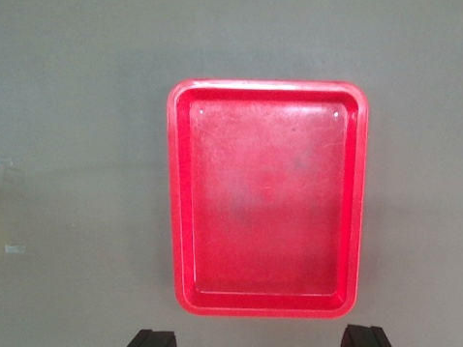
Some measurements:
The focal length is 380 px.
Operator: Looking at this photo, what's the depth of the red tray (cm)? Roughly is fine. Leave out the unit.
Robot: 53
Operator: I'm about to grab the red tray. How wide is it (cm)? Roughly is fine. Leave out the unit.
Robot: 26
